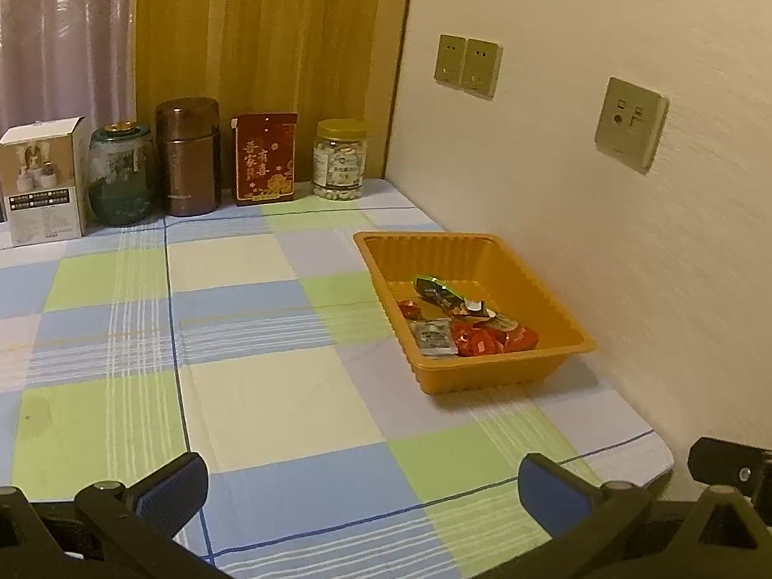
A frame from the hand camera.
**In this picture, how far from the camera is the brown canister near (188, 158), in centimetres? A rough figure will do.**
71 centimetres

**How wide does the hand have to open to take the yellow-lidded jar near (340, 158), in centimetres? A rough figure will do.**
9 centimetres

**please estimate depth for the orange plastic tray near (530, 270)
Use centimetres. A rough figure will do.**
59 centimetres

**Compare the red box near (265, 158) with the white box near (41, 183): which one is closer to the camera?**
The white box

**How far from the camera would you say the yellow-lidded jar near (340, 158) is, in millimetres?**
816 millimetres

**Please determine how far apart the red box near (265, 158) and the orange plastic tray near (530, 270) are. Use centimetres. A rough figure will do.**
48 centimetres

